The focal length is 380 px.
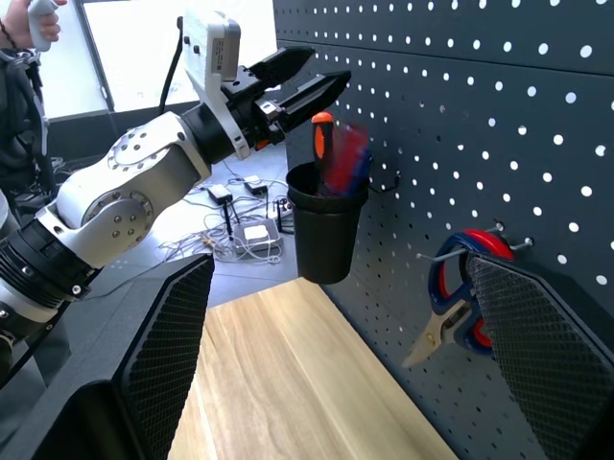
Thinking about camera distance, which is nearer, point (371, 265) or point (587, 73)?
point (587, 73)

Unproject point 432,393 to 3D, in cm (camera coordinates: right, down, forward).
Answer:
(14.6, 18.6, 42.5)

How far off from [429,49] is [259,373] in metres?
0.436

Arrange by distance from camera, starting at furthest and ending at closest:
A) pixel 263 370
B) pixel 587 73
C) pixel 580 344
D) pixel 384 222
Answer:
pixel 263 370
pixel 384 222
pixel 587 73
pixel 580 344

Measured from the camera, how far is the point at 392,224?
39.7 cm

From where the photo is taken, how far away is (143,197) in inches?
11.09

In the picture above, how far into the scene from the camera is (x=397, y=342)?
0.471m

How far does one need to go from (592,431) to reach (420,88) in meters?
0.284

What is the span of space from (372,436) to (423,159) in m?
0.315

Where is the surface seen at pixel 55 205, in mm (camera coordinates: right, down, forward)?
(-189, -18, 284)

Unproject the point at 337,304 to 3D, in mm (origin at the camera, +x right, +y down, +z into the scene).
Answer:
(56, 124, 627)

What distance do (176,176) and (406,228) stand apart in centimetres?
22.1

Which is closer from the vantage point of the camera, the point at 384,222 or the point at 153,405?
the point at 153,405

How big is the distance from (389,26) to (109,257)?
0.297 metres

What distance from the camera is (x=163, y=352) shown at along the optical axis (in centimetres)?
7.0

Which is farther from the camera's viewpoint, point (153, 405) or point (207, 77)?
point (207, 77)

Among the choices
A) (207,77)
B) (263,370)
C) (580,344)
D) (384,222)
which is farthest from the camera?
(263,370)

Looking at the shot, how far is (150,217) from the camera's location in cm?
29.3

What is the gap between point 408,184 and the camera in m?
0.351

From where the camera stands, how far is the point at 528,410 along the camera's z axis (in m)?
0.081

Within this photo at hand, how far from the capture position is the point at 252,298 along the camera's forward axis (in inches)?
25.78

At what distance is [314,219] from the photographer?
1.177ft

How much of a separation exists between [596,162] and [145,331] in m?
0.228
